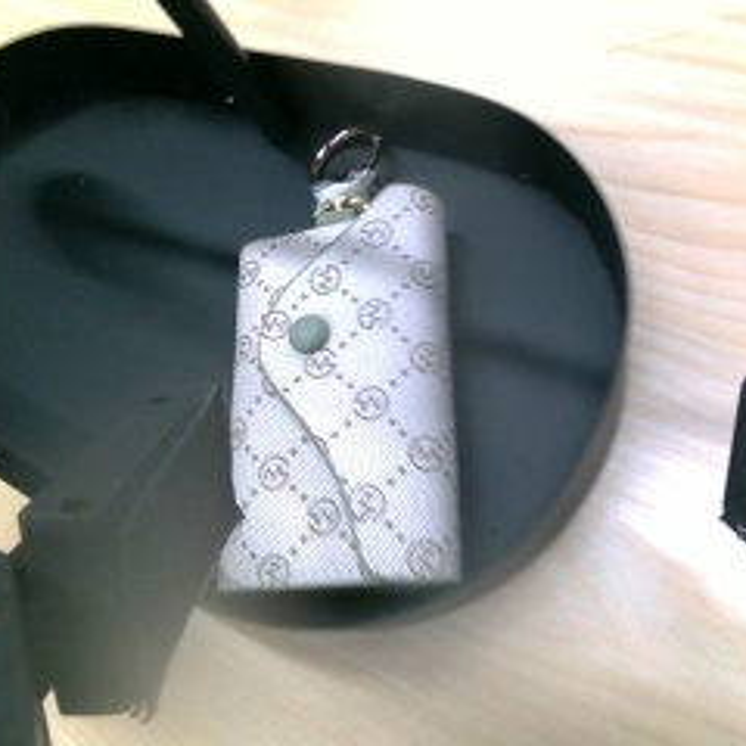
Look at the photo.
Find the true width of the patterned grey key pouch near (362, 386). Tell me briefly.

The patterned grey key pouch near (362, 386) is roughly 5.9 cm across.

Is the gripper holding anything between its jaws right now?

No, there is nothing held between its jaws.

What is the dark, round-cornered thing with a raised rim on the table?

A black tray

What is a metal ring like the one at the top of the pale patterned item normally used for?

It is normally used for holding keys or clipping the item onto something.

